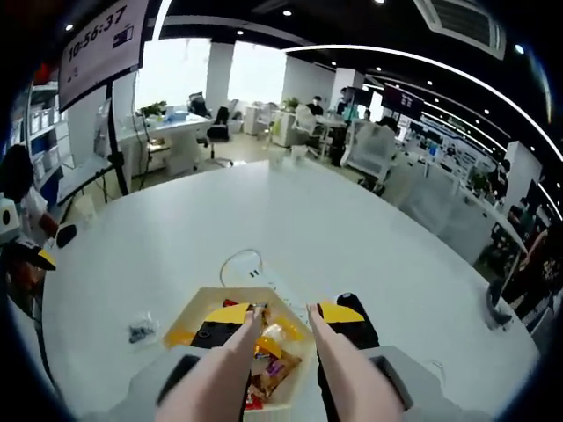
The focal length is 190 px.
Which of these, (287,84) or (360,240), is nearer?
(360,240)

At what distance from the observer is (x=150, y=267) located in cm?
29.9

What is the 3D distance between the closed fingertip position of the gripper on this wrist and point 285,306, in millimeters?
158

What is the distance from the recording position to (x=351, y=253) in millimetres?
421

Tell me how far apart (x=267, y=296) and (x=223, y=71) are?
5.135 meters

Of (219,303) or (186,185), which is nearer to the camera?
(219,303)

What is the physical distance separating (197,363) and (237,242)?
369 mm

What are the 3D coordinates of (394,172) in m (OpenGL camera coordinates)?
(1.205, 0.502, -1.759)

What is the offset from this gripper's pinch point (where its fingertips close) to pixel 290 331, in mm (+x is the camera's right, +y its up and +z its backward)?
(-3, -113, -115)

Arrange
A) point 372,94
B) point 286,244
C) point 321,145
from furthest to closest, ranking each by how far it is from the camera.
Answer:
point 321,145
point 372,94
point 286,244

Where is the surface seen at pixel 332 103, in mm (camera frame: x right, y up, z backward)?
(1568, 3842, -5232)

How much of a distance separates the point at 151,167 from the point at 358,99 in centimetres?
385.6

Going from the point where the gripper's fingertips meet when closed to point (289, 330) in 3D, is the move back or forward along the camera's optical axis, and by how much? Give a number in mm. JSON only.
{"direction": "forward", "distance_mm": 116}

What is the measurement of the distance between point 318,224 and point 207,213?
0.300 m

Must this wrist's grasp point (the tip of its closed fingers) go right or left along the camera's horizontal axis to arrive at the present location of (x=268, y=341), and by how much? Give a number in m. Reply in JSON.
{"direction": "left", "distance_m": 0.033}

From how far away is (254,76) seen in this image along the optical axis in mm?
3916

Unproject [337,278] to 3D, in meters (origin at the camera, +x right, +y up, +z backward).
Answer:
(0.107, -0.123, -0.359)

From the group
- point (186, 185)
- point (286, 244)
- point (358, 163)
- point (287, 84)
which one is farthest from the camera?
point (287, 84)

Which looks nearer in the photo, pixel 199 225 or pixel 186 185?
pixel 199 225

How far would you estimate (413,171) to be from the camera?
179.3 cm

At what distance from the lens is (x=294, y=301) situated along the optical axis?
1.003ft

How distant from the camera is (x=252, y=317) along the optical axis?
88mm

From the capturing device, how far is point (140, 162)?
2.174 metres

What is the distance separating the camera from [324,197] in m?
0.621

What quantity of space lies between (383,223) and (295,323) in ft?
1.486

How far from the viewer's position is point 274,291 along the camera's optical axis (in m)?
0.279

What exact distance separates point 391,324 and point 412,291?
0.117m
